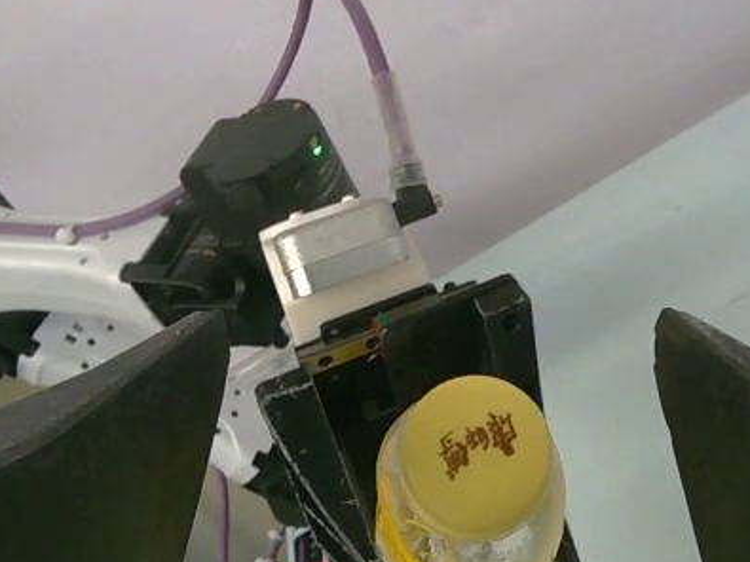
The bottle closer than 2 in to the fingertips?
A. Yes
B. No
A
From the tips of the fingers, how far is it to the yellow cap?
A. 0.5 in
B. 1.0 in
B
